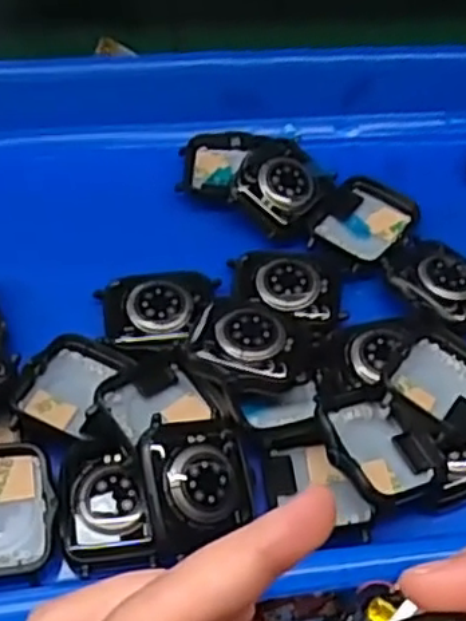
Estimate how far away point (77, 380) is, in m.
0.283
